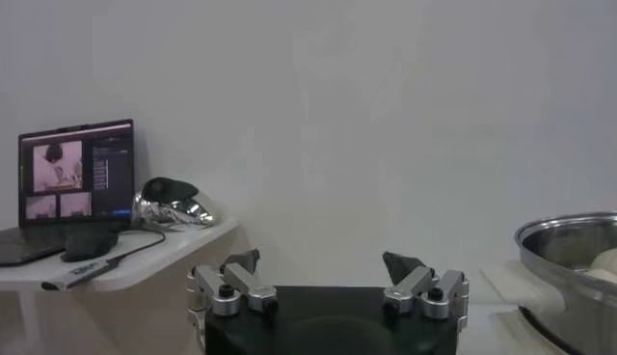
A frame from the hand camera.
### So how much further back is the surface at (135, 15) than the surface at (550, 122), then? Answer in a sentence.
It's 17.1 centimeters deeper.

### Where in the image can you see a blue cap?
I'd need a view that shows the blue cap, and this one doesn't.

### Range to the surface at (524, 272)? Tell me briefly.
Around 31.5 centimeters.

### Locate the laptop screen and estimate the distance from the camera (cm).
(76, 180), 78.6 centimeters

